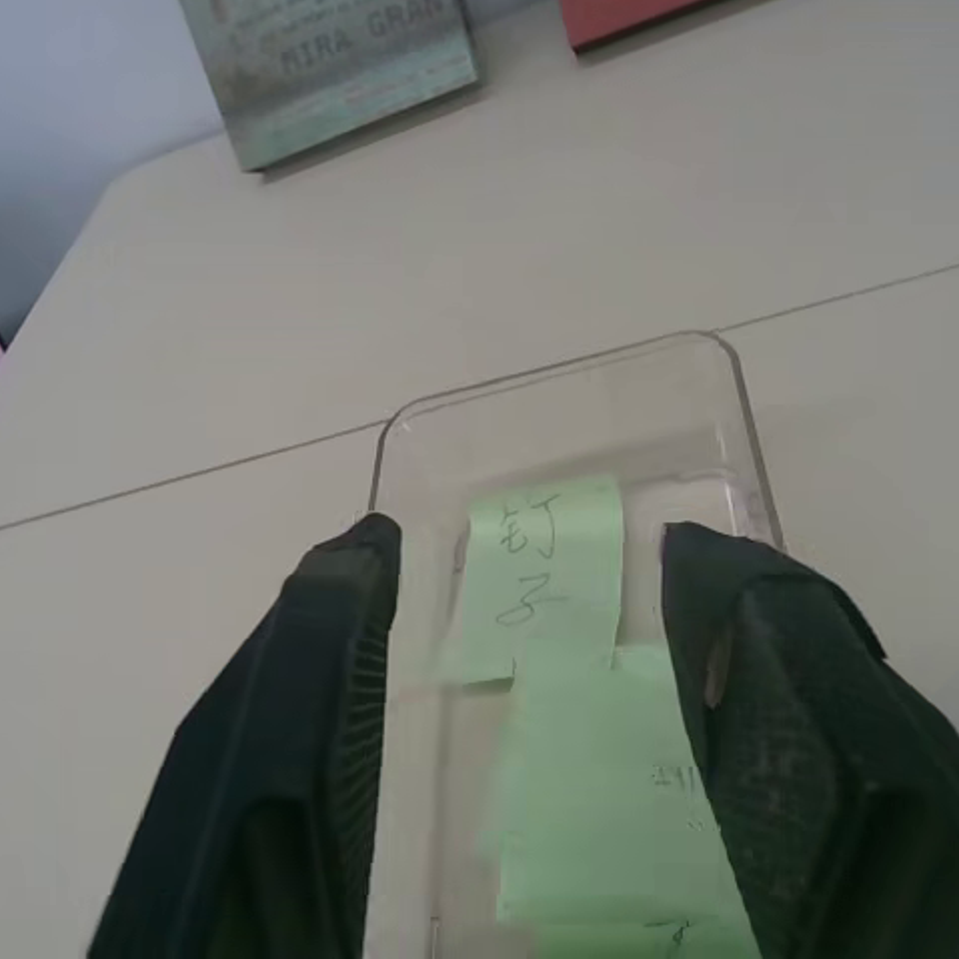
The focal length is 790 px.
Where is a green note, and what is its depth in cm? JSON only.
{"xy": [545, 543], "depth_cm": 23.8}
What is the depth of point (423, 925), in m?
0.183
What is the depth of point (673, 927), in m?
0.154
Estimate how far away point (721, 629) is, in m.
0.077
